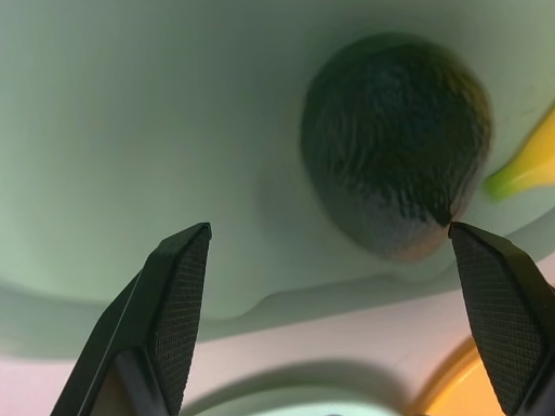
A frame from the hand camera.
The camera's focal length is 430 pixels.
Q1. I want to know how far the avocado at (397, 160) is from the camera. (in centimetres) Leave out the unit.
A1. 13.6

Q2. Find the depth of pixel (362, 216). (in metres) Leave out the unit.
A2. 0.148

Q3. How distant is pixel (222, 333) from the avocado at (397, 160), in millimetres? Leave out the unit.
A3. 114

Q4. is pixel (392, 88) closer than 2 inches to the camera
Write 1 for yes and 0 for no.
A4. 0

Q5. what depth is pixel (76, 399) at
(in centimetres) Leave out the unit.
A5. 7.2

